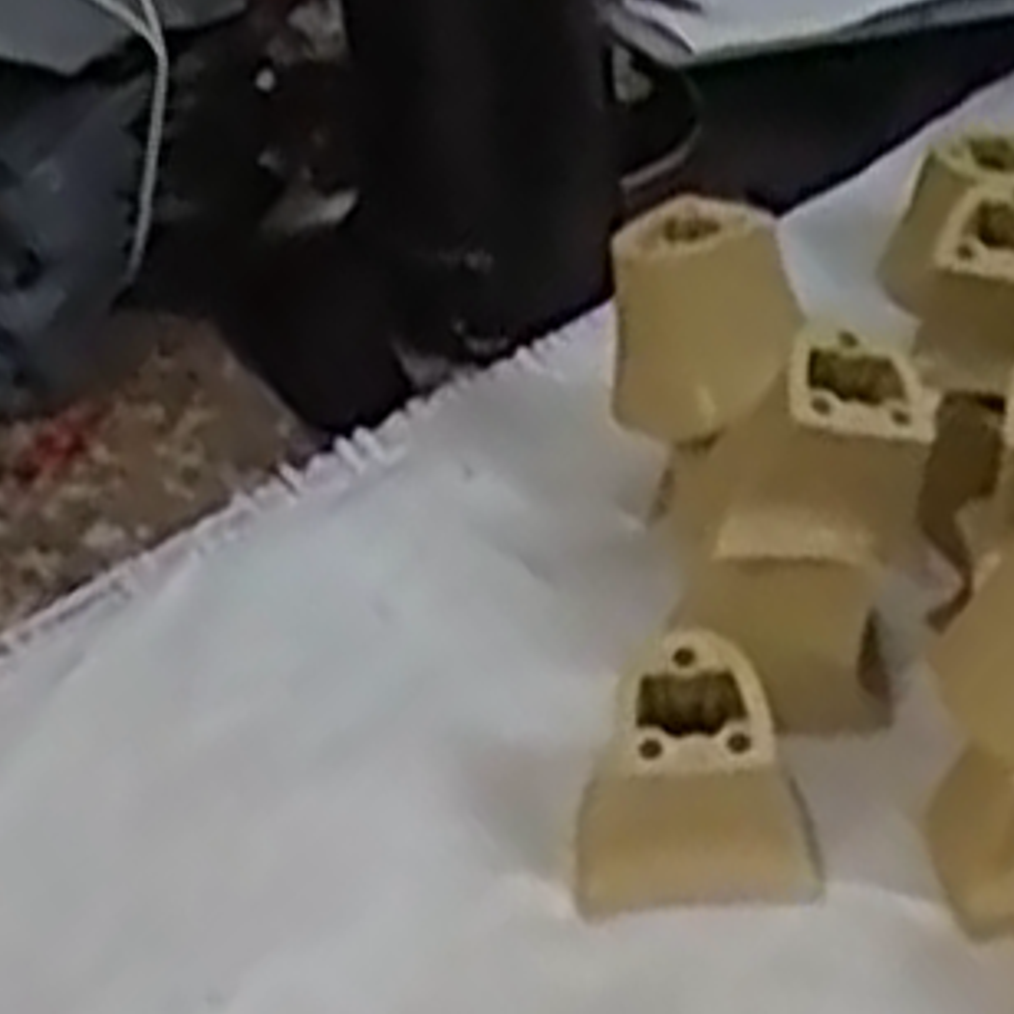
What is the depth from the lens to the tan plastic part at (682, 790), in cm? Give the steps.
Opposite edges: (696, 628), (696, 905)
True size parallel to the image plane ≈ 5.0 cm
Size in the image = 905 - 628 = 277 px
Focal length ≈ 2420 px
Distance = focal length * true size / size in the image = 2420 * 5.0 / 277 = 43.7 cm
